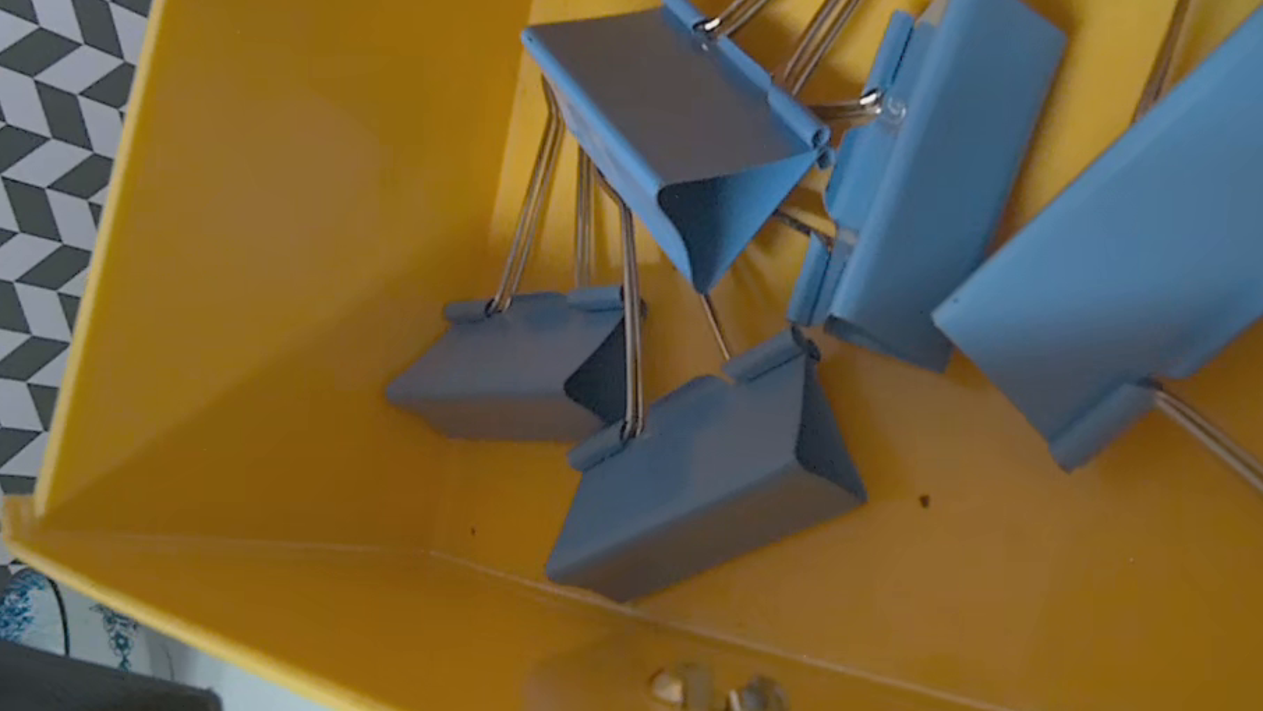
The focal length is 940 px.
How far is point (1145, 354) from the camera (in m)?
0.117
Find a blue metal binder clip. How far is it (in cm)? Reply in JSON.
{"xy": [948, 108], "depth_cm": 13.3}
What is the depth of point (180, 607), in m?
0.137
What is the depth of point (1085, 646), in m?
0.131
